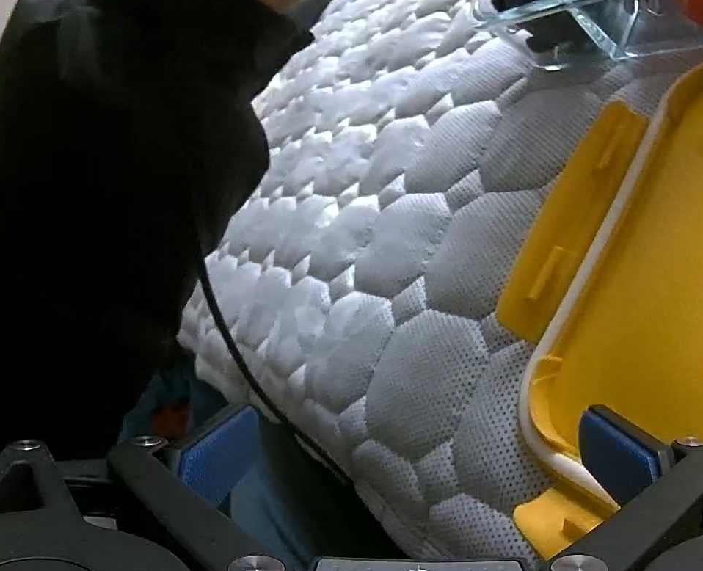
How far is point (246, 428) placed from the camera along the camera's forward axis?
12.1 centimetres

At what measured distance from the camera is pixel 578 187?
21.2 centimetres

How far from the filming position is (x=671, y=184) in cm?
18.6

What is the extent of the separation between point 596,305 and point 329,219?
269 millimetres

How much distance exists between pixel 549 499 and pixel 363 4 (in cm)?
70.5

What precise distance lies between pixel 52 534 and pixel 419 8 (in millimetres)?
561

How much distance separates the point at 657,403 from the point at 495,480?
7.3 cm

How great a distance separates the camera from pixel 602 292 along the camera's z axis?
19.1 cm

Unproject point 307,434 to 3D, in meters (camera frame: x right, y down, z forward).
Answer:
(-0.030, 0.095, 0.343)

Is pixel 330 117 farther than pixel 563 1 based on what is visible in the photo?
Yes

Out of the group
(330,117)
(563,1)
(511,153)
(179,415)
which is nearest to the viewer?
(563,1)

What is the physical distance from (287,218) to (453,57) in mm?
204

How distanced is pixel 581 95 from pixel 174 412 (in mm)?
1093

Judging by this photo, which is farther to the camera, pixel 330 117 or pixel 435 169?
pixel 330 117

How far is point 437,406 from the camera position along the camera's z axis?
0.800 ft

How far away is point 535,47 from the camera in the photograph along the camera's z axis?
0.957 ft

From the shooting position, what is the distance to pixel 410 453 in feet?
0.814

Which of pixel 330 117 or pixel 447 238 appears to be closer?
pixel 447 238

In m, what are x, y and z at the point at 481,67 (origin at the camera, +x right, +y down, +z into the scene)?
(0.088, -0.152, 0.354)

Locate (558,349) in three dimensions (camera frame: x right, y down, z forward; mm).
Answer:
(78, 25, 196)

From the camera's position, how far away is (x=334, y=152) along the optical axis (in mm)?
480

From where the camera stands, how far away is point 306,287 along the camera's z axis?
15.56 inches

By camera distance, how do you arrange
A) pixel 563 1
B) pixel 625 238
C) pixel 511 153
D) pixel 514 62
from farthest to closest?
pixel 514 62 → pixel 511 153 → pixel 563 1 → pixel 625 238
